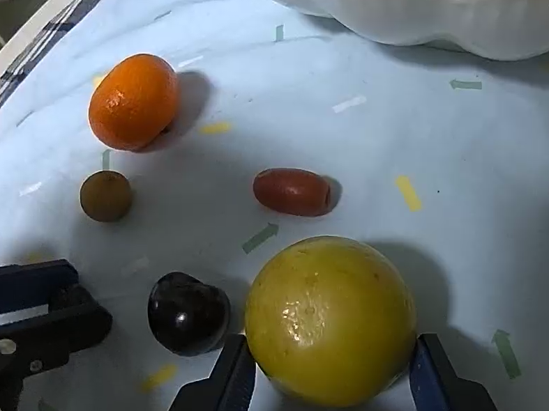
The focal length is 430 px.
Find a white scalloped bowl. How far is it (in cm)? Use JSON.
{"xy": [486, 2], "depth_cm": 11.5}
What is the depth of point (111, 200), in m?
0.16
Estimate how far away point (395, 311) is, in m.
0.10
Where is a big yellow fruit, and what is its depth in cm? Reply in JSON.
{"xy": [327, 310], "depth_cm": 9.9}
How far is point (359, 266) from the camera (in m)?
0.10
